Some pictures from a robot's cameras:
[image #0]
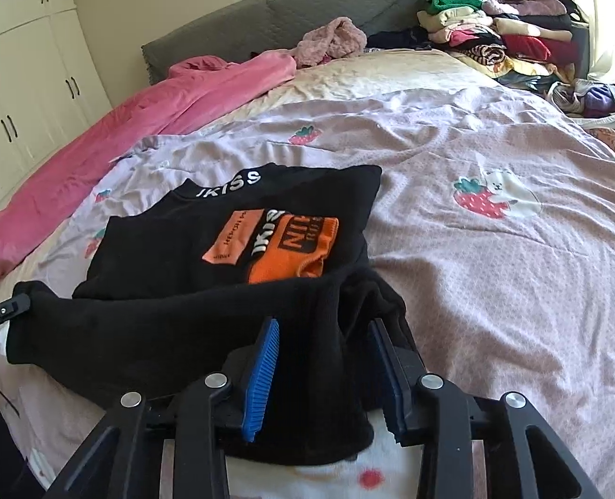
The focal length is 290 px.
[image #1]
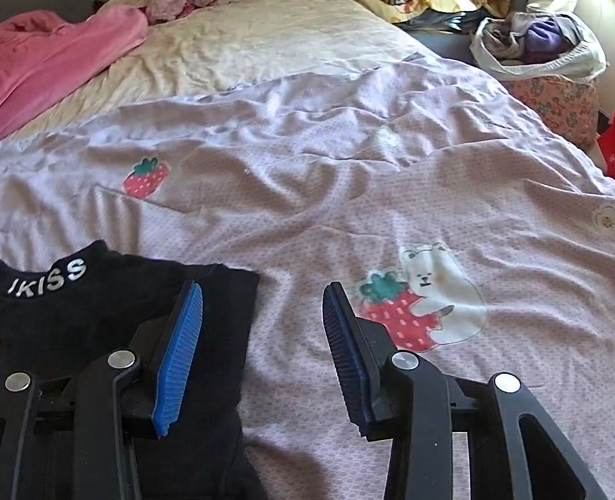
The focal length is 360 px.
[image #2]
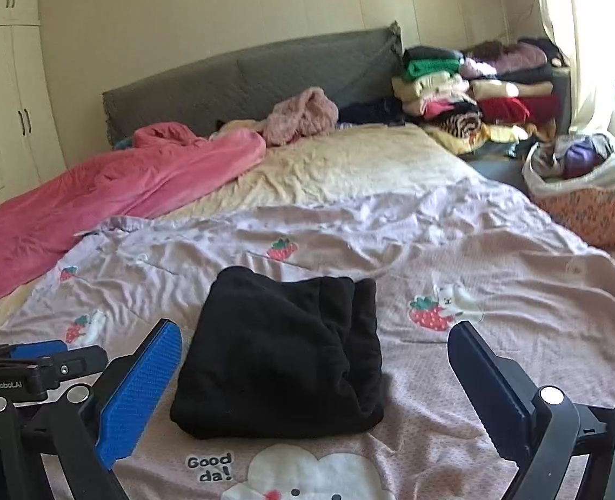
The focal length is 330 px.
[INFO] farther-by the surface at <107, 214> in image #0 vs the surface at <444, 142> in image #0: 156 millimeters
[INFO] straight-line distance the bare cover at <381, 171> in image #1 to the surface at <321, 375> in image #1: 199 millimeters
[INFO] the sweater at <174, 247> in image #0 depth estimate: 287 millimeters
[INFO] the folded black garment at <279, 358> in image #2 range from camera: 295 millimeters
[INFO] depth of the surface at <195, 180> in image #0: 439 millimeters
